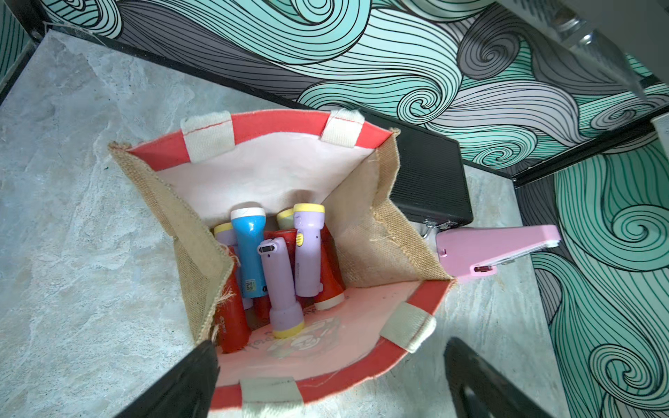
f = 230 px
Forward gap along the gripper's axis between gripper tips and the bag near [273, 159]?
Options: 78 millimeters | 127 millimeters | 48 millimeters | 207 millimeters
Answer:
207 millimeters
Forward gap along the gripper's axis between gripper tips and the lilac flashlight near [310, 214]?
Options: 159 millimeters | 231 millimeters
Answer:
231 millimeters
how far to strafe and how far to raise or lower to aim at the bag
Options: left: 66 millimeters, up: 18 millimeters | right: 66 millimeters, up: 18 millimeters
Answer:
left: 66 millimeters, up: 18 millimeters
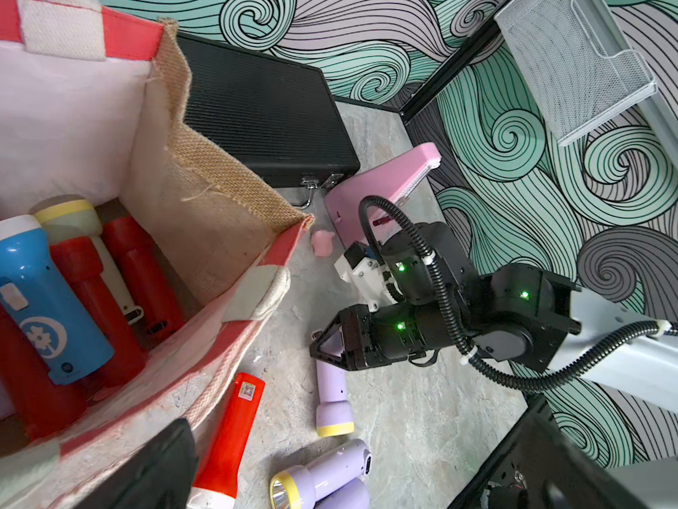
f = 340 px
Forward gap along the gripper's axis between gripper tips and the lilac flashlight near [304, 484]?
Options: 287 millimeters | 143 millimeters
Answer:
143 millimeters
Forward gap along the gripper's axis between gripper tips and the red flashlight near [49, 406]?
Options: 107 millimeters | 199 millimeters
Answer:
107 millimeters
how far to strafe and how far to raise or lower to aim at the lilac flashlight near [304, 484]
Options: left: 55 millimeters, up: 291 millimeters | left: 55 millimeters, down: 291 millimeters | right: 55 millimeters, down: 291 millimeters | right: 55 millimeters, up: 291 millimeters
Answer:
left: 55 millimeters, down: 291 millimeters
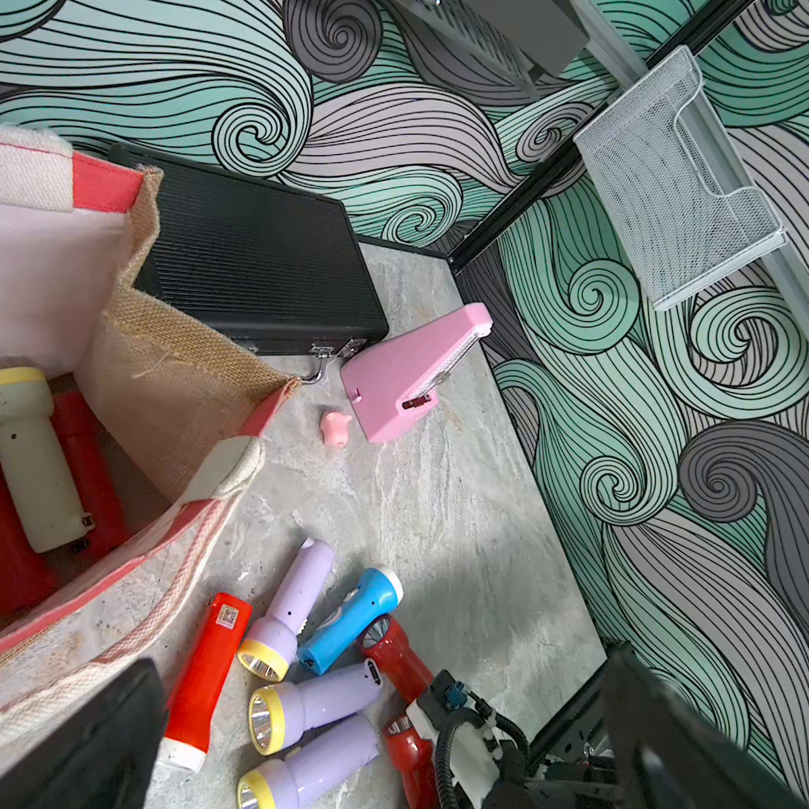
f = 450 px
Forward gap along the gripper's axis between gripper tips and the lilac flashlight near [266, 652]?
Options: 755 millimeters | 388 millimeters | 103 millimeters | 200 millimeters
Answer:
200 millimeters
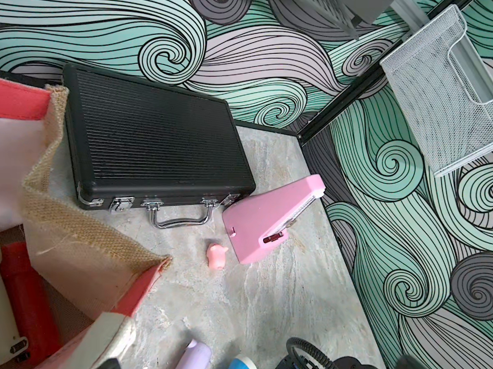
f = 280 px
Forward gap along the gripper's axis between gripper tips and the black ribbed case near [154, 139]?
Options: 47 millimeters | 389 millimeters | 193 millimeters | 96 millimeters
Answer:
389 millimeters
